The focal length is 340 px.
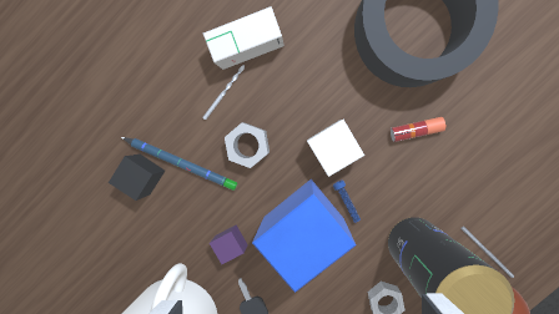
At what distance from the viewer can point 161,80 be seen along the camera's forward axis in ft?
1.15

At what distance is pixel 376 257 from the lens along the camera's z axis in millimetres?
348

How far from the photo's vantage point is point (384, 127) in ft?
1.11

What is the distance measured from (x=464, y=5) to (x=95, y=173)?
39.0 cm

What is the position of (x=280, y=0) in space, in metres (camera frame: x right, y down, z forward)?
(0.001, -0.151, 0.337)

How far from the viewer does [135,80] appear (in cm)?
35.3

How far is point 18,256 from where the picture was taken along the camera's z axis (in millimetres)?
376

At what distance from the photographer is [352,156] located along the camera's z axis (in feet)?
1.00

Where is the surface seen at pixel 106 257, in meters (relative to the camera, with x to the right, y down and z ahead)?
(-0.185, 0.109, 0.369)

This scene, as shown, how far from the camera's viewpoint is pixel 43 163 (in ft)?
1.20

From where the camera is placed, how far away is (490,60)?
12.83 inches

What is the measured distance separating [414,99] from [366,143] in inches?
2.55
